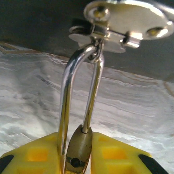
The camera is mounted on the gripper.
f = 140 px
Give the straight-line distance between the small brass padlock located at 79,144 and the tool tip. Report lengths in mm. 20 millimetres
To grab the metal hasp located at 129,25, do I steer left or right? Right
